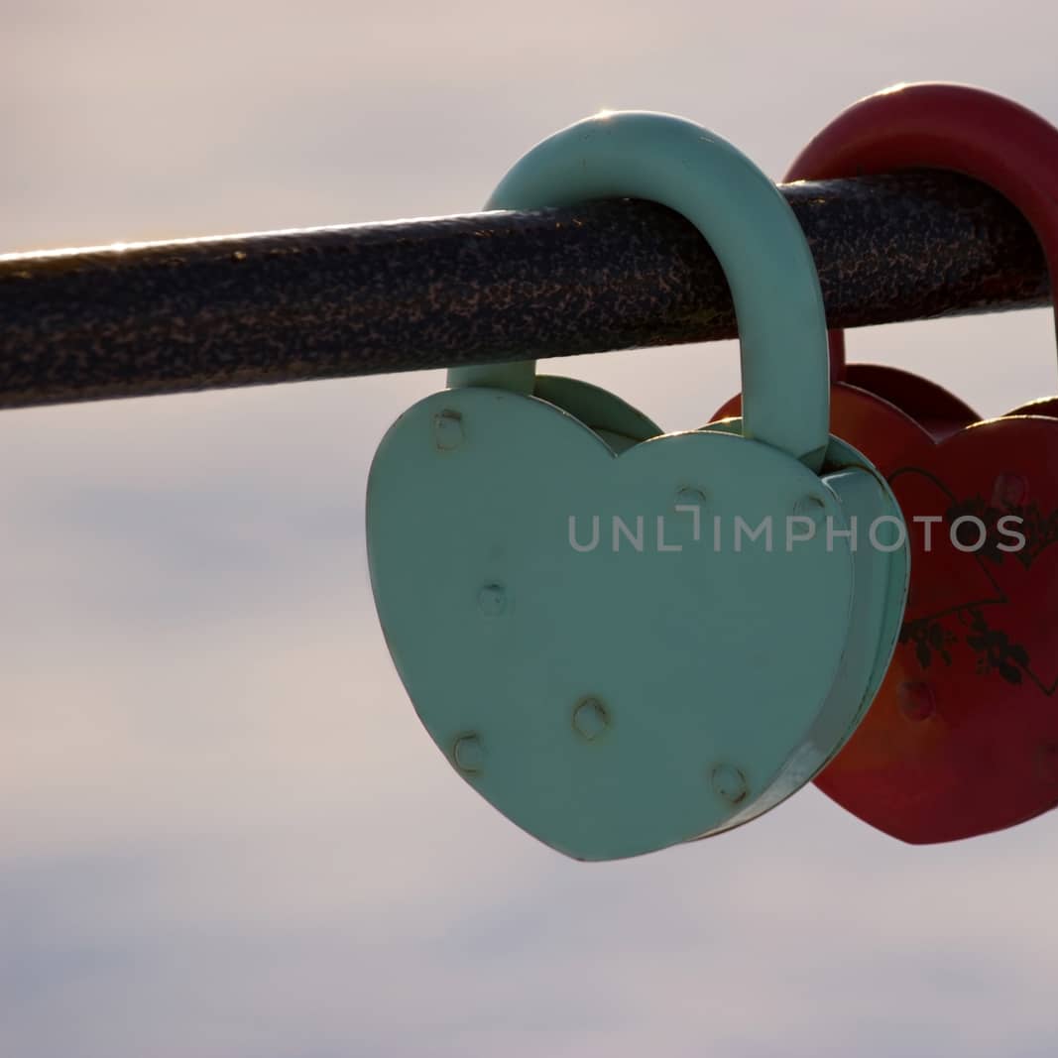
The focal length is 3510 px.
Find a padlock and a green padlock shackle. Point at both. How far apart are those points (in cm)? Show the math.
Padlock: at (1030, 510), depth ≈ 48.3 cm
Green padlock shackle: at (734, 238), depth ≈ 41.8 cm
Difference in the image plane ≈ 5.1 cm
Depth difference = 48.3 - 41.8 = 6.5 cm
Straight-line distance = √(difference in the image plane² + depth difference²) = √(5.1² + 6.5²) = 8.3 cm
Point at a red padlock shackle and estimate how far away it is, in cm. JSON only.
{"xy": [1038, 197], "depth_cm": 46.0}
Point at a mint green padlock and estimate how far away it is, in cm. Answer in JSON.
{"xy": [640, 544], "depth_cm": 43.7}
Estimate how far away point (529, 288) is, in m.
0.396
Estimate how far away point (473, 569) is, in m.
0.450
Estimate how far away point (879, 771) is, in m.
0.504
